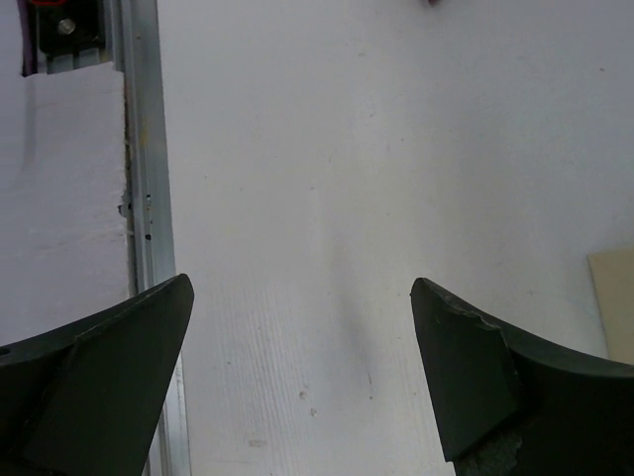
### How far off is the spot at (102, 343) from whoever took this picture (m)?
Approximately 0.088 metres.

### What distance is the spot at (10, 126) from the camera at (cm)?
Approximately 40.4 centimetres.

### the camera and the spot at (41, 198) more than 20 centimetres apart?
Yep.

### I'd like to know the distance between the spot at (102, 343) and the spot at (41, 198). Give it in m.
Approximately 0.374 metres.

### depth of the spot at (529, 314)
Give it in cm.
Approximately 31.0 centimetres.

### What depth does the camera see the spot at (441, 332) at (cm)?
Approximately 11.7 centimetres.

